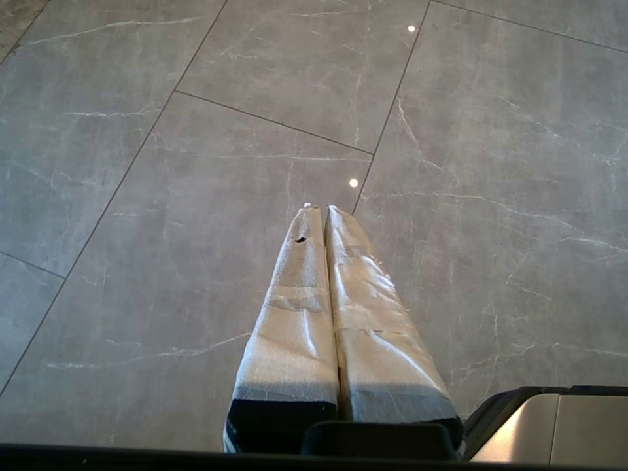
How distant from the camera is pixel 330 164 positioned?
802mm

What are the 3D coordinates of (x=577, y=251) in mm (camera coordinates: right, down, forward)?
(453, 28, 764)

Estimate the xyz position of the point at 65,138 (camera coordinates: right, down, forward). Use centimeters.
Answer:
(-48.4, -19.0, 79.6)

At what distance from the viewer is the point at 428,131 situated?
0.84 meters

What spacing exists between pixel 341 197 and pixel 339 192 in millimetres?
11

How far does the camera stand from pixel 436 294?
2.375 ft

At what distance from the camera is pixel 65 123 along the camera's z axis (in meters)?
0.81

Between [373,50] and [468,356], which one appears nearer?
[468,356]

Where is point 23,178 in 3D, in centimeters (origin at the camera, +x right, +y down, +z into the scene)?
(-54.6, -10.7, 76.0)

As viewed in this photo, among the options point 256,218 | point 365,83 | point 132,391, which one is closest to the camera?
point 132,391

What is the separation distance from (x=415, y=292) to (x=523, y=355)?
0.19m

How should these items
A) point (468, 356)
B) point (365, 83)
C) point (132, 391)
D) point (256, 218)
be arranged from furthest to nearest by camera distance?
point (365, 83) → point (256, 218) → point (468, 356) → point (132, 391)

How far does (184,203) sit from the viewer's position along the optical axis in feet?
2.49

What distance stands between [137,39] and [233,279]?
582 millimetres

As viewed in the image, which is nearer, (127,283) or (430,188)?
(127,283)

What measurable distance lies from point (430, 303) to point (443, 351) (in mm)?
79

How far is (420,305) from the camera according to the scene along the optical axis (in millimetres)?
716

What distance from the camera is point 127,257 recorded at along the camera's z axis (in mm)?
715

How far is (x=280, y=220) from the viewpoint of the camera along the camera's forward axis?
29.60 inches

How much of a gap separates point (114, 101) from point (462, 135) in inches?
27.17

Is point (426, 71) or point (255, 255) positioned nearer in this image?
point (255, 255)

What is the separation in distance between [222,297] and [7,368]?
1.187 ft

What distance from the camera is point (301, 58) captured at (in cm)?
88.9
